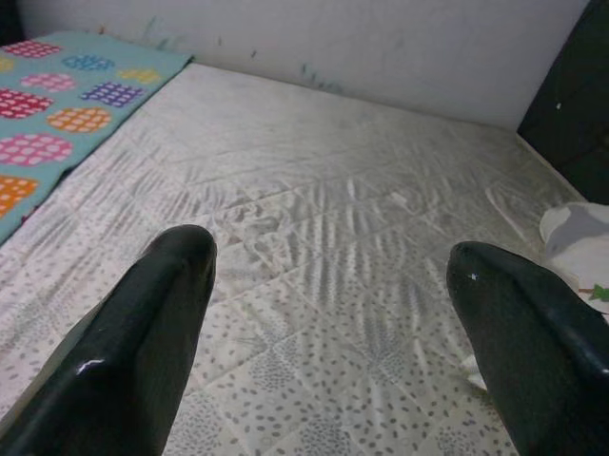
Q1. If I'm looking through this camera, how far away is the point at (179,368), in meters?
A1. 0.079

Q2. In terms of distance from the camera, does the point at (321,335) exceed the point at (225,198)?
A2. No.

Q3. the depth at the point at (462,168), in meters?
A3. 1.090

